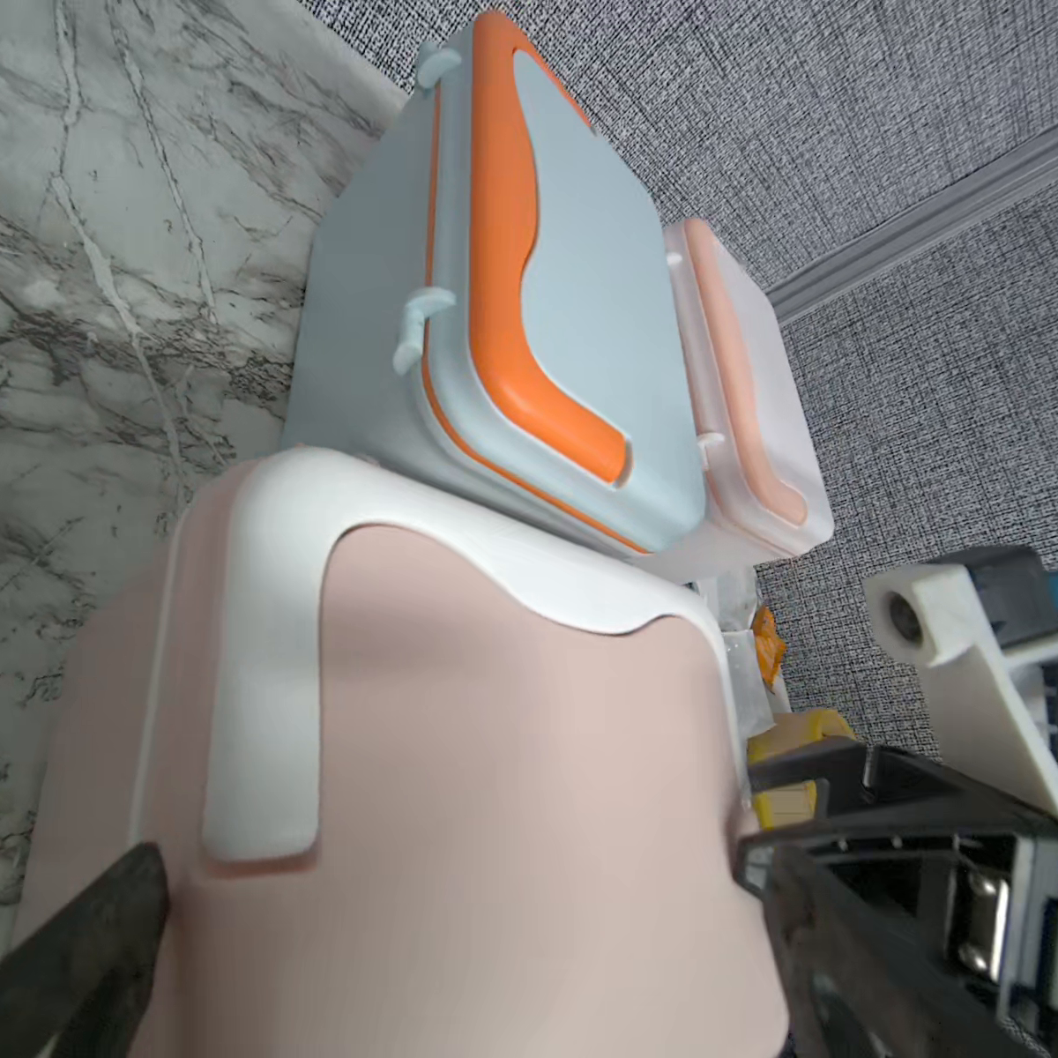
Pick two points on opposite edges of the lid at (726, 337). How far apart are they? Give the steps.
Actual size ≈ 22.2 cm
Edge pixels: (695, 218), (784, 554)
Apparent size = √((784 - 695)² + (554 - 218)²) = 348 px
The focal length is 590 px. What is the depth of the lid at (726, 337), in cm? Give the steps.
Depth = focal length × actual size / apparent size = 590 × 22.2 / 348 = 37.6 cm
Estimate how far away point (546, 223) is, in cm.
23.2
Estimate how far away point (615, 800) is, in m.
0.158
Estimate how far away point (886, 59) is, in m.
0.547
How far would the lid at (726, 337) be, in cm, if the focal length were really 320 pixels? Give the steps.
Depth = focal length × actual size / apparent size = 320 × 22.2 / 348 = 20.4 cm
